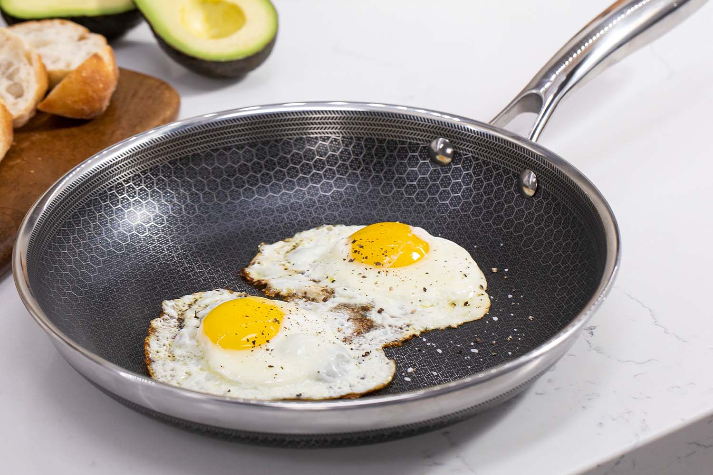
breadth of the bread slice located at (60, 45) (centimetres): 5.3
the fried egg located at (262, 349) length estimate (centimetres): 10.1
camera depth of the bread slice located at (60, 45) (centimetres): 64.1
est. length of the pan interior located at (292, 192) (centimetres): 27.3
